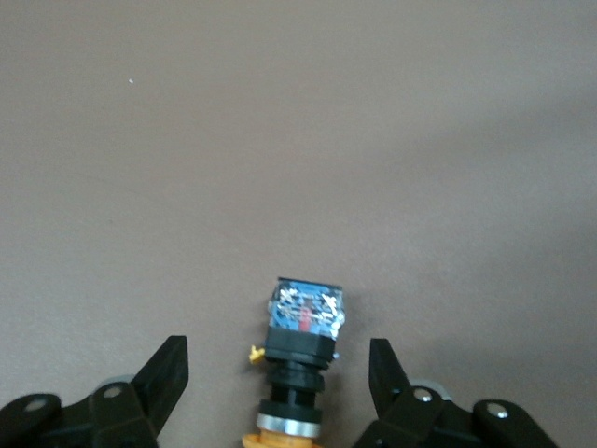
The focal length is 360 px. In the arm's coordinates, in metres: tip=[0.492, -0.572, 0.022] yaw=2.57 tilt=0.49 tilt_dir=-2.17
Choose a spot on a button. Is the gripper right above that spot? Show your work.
Button: pixel (277, 347)
Where the gripper would land: (278, 364)
Gap right in the image ≈ -0.001 m
Gap up in the image ≈ 0.007 m
Image right, in the arm's axes = (cos(yaw), sin(yaw)) = (cos(2.57), sin(2.57)) = (-0.841, 0.541)
Image up, in the arm's axes = (-sin(yaw), cos(yaw)) = (-0.541, -0.841)
Move = gap right · image right + gap up · image up = -0.001 · (-0.841, 0.541) + 0.007 · (-0.541, -0.841) = (-0.003, -0.006) m
Target = tip + move = (0.492, -0.572) + (-0.003, -0.006) = (0.489, -0.578) m
Distance to move = √((-0.003)² + (-0.006)²) = 0.007 m
Lined up (within 0.02 m)? 0.007 < 0.02, so yes
